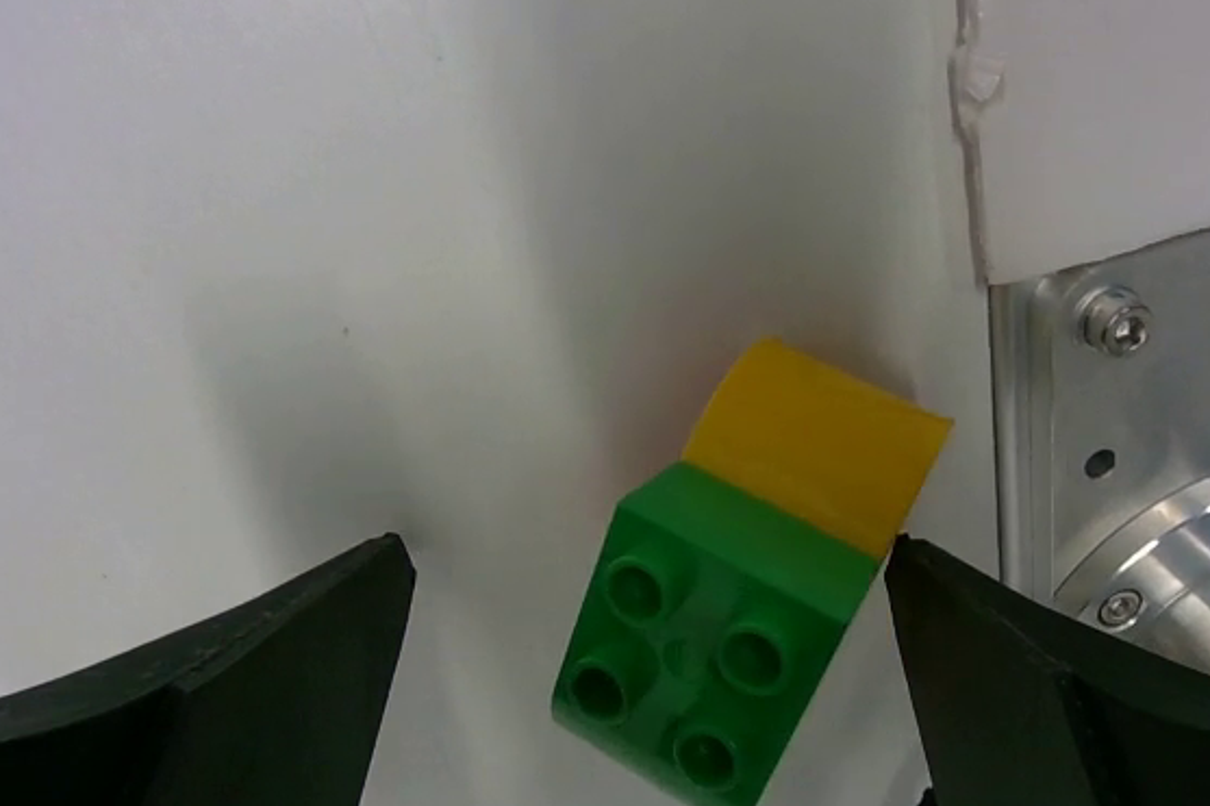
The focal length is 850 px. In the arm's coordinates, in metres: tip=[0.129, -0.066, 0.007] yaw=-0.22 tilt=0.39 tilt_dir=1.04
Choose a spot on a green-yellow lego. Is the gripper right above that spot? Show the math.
Green-yellow lego: pixel (722, 626)
Going straight down, the gripper lands at: (647, 558)
Gap right in the picture ≈ 0.007 m
Gap up in the picture ≈ 0.013 m (as if seen from straight overhead; perspective puts the point's pixel below the landing spot)
Picture right, in the arm's axes = (cos(yaw), sin(yaw)) = (cos(-0.22), sin(-0.22)) = (0.976, -0.218)
Picture up, in the arm's axes = (-sin(yaw), cos(yaw)) = (0.218, 0.976)
Move = gap right × picture right + gap up × picture up = 0.007 × (0.976, -0.218) + 0.013 × (0.218, 0.976) = (0.010, 0.011) m
Target = tip + move = (0.129, -0.066) + (0.010, 0.011) = (0.139, -0.055) m
Length of the move = √(0.010² + 0.011²) = 0.015 m
Lined up (within 0.02 m)? 0.015 < 0.02, so yes
